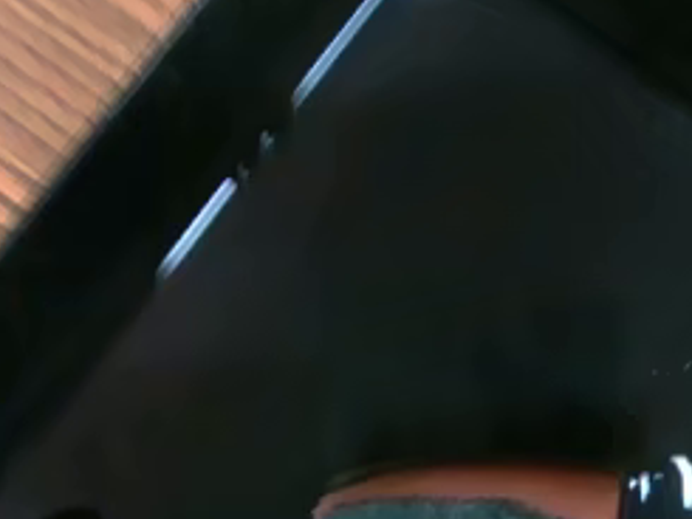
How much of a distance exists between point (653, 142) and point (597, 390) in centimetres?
5.0

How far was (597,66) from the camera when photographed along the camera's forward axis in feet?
0.581

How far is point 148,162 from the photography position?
0.550ft

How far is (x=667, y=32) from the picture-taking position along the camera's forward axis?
0.539 ft

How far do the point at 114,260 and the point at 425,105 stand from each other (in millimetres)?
65

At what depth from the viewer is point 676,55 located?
0.552ft

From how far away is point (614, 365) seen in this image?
17.1 centimetres

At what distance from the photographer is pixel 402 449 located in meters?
0.179

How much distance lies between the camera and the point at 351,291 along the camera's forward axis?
0.604ft

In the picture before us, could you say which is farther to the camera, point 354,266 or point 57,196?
point 354,266

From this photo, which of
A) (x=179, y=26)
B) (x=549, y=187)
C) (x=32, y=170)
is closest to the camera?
(x=179, y=26)

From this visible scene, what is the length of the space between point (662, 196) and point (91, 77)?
12.1cm

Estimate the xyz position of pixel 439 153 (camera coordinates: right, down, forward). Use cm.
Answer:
(1.9, -2.1, 18.3)

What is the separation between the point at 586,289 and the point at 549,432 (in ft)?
0.094

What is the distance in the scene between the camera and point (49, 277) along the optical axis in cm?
16.8

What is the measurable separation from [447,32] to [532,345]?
2.57 inches

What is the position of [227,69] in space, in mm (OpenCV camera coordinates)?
(-20, -34, 170)

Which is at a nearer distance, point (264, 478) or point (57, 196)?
point (57, 196)

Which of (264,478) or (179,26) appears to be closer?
(179,26)

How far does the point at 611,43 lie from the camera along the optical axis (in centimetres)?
17.6

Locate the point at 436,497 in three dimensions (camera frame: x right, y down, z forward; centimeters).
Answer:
(1.5, 3.9, 15.0)

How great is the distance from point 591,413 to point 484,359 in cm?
2.3

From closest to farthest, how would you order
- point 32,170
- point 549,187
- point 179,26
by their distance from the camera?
1. point 179,26
2. point 549,187
3. point 32,170
